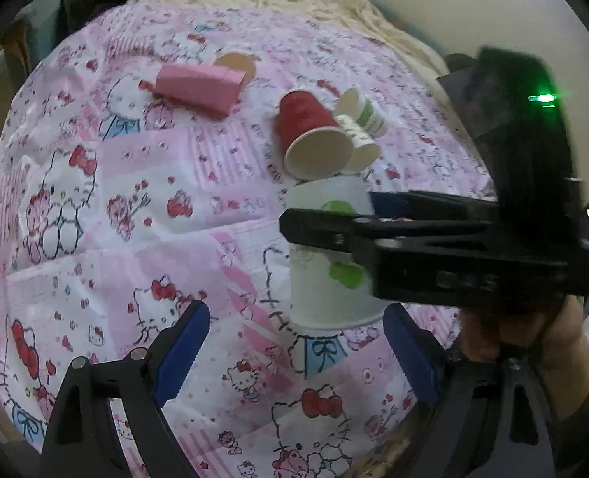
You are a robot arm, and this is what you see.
> Now determine: the spot at pixel column 125, row 400 or the spot at pixel column 151, row 168, which is farther from the camera?
The spot at pixel column 151, row 168.
> camera to the spot at pixel column 304, row 156 distance pls
(Unit: millimeters)
265 mm.
> Length of the straight line joining the spot at pixel column 218, row 314 and the spot at pixel column 125, row 400 (millimeters)?
154 mm.
